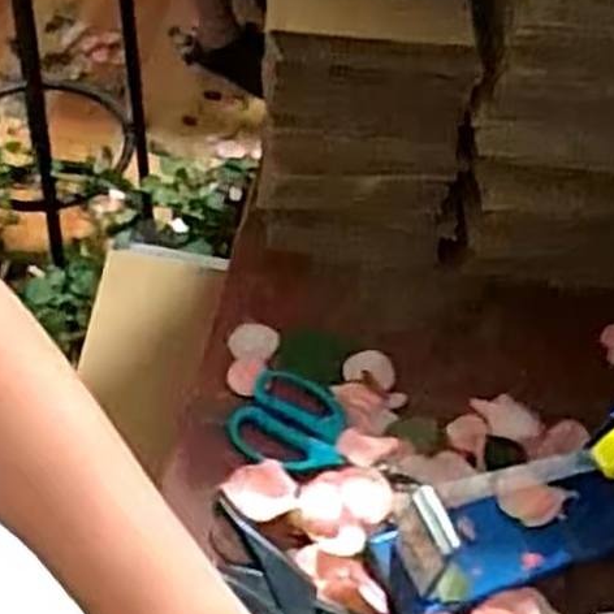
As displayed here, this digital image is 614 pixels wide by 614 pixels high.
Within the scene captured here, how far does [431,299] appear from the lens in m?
0.851

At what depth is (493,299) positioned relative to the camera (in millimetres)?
839

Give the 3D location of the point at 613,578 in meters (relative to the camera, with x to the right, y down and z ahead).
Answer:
(0.210, 0.185, 0.701)

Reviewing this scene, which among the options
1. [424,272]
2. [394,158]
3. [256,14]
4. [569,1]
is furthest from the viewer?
[256,14]

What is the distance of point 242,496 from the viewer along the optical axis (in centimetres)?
69.6

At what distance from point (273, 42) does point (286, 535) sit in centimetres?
33.5

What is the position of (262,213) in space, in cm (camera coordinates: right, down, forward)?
(-3.8, -7.8, 82.5)

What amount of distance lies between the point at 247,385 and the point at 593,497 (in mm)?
257

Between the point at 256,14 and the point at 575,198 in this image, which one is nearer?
the point at 575,198

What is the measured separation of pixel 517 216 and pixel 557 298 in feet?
0.289

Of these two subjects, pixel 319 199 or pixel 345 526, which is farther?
pixel 319 199

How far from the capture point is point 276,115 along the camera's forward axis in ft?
2.363

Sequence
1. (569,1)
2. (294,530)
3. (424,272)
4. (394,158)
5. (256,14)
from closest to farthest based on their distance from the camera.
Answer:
1. (569,1)
2. (294,530)
3. (394,158)
4. (424,272)
5. (256,14)

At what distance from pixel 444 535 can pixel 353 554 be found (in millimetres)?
117

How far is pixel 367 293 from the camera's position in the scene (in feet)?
2.815

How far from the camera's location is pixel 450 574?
2.139ft

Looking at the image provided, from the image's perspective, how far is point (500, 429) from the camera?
0.751 metres

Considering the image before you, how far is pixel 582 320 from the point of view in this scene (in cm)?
83.3

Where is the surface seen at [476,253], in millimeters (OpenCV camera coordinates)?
(138, -45, 818)

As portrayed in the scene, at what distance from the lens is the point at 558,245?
2.629ft

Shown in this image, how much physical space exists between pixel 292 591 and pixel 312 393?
157 mm

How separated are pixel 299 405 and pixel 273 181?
0.176m

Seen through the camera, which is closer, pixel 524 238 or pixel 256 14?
pixel 524 238
